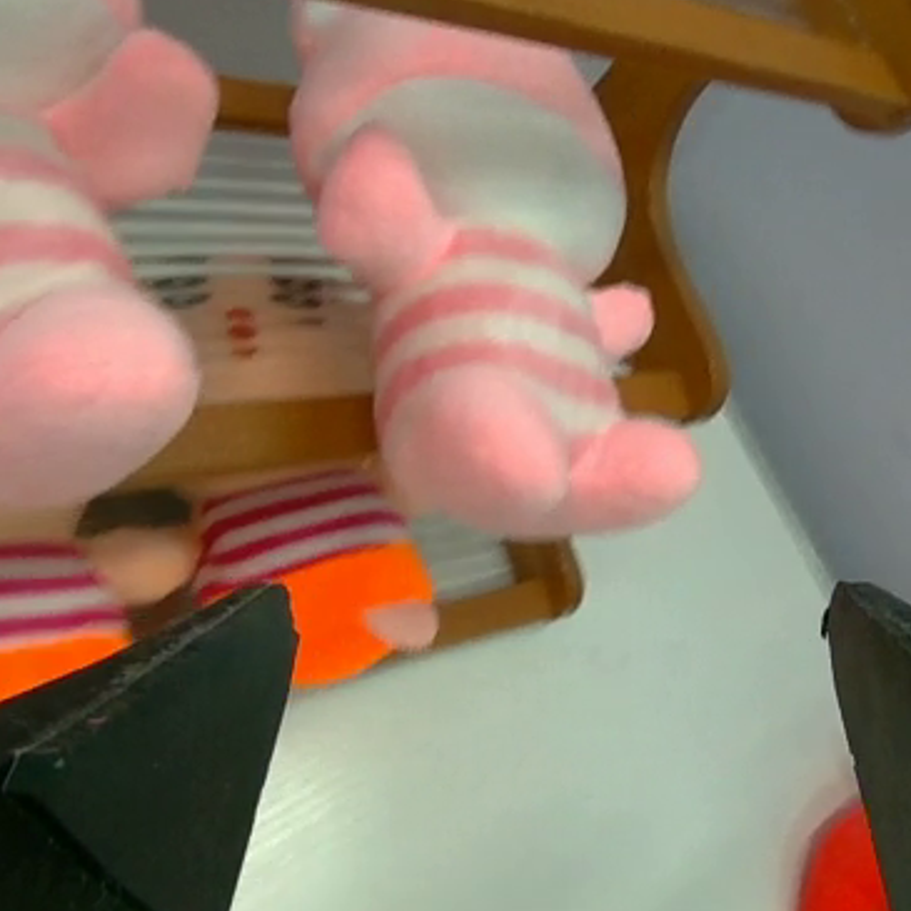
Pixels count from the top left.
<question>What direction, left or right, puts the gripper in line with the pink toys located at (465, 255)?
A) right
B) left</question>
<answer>B</answer>
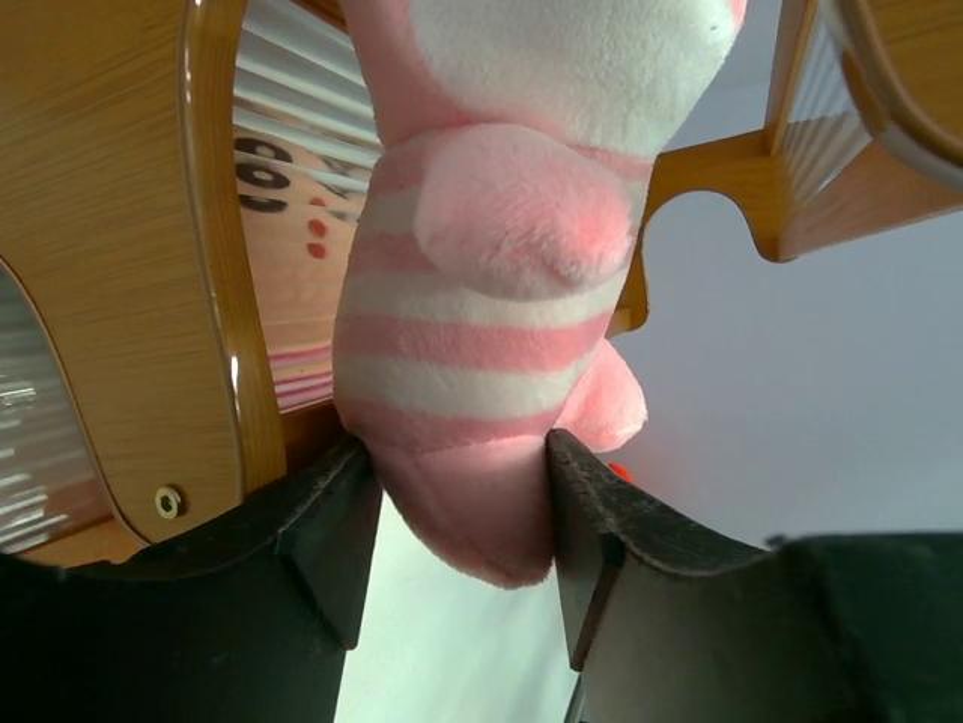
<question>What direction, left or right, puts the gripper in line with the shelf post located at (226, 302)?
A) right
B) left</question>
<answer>B</answer>
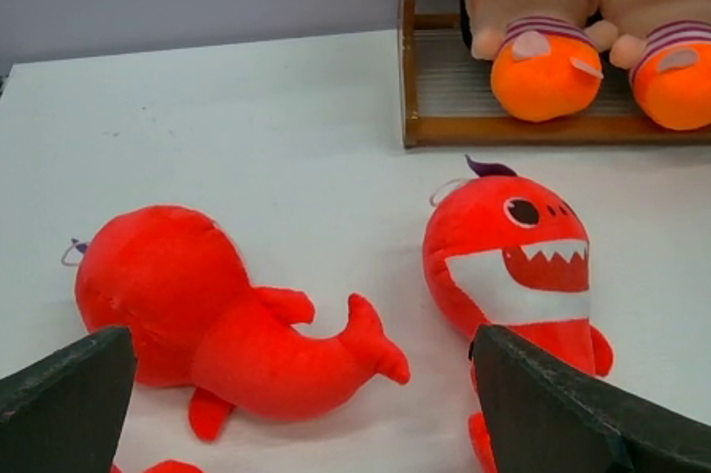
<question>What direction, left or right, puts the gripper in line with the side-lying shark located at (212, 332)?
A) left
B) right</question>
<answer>A</answer>
